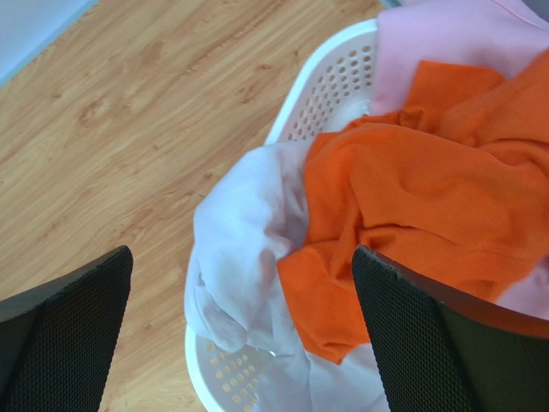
(1) The crumpled orange-red t-shirt seen at (x=451, y=197) or the white t-shirt seen at (x=245, y=232): which one is farther away from the camera? Reply in plain English.
Solution: The white t-shirt is farther.
(2) Given the perforated plastic basket seen at (x=322, y=82) and the pale pink t-shirt seen at (x=451, y=39), return the one closer to the camera. Reply in plain English.
Solution: The pale pink t-shirt is in front.
(3) Along the viewing direction, how far away is the spot at (x=481, y=349)? Reply in plain English.
Solution: Depth: 7 centimetres.
(4) Tell me how far into the scene the spot at (x=189, y=209) sits, measured from the camera. Reply in plain English.
Solution: It's roughly 42 centimetres from the lens.
(5) Determine the additional camera distance of the spot at (x=30, y=285) over the spot at (x=488, y=50). Reply in plain English.
Solution: Depth difference is 20 centimetres.
(6) From the white t-shirt seen at (x=245, y=232), how far is the crumpled orange-red t-shirt seen at (x=451, y=197)? Reply in plain English.
Solution: Roughly 14 centimetres.
